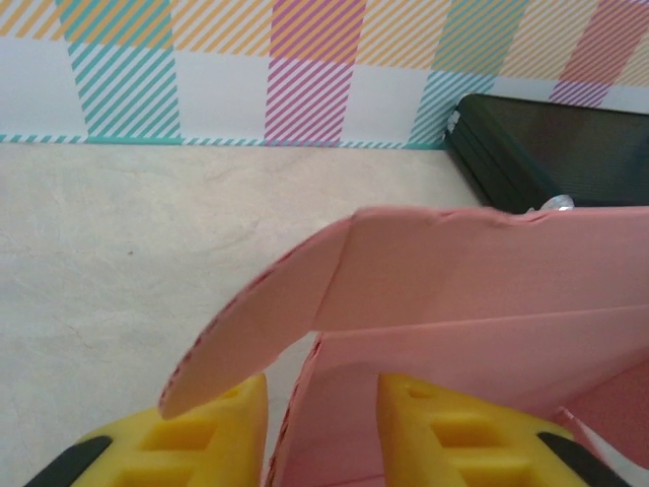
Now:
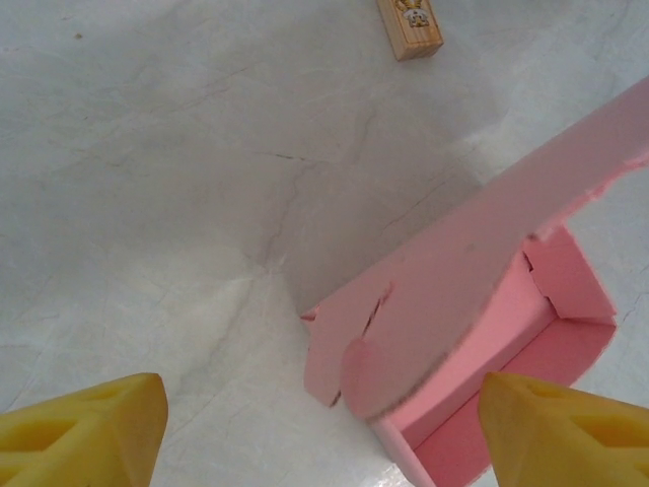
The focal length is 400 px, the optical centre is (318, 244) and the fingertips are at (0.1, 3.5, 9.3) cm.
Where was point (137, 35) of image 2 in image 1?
[172, 260]
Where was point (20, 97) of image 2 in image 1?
[59, 281]
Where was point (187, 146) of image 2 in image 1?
[159, 348]
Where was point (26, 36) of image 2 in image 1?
[95, 246]
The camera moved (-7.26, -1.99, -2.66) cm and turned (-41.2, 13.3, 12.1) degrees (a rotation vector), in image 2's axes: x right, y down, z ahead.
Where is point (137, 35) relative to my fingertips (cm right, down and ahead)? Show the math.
In image 1: (172, 260)
Lens distortion: small
With the camera's turn undone = (172, 260) rotated by (41.2, -13.3, -12.1) degrees = (-36, -37)
Disparity in x = -36 - 137 = -173 px
Pixels from centre = -36 - 318 = -354 px
Depth = (focal length × move right - pixels from centre × move ahead) / disparity = (400 × (-7.26) - (-354) × (-2.66)) / (-173) = (-2904 - 941.64) / (-173) = -3845.64 / (-173) = 22.2 cm
Right of the camera ≈ -10.2 cm
Down from the camera ≈ -11.8 cm
Offset = (right, down, depth) - fingertips = (-10.2, -11.8, 22.2) - (0.1, 3.5, 9.3) = (-10.3, -15.3, 12.9) cm
If I closed now, would that point be between the fingertips? no
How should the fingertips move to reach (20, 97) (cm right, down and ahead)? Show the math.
In image 1: (59, 281)
Lens distortion: small
With the camera's turn undone = (59, 281) rotated by (41.2, -13.3, -12.1) degrees = (-188, 26)
Disparity in x = -188 - 20 = -208 px
Pixels from centre = -188 - 318 = -506 px
Depth = (focal length × move right - pixels from centre × move ahead) / disparity = (400 × (-7.26) - (-506) × (-2.66)) / (-208) = (-2904 - 1345.96) / (-208) = -4249.96 / (-208) = 20.4 cm
Right of the camera ≈ -15.4 cm
Down from the camera ≈ -7.6 cm
Offset = (right, down, depth) - fingertips = (-15.4, -7.6, 20.4) - (0.1, 3.5, 9.3) = (-15.5, -11.1, 11.1) cm
If I closed now, would that point be between the fingertips? no
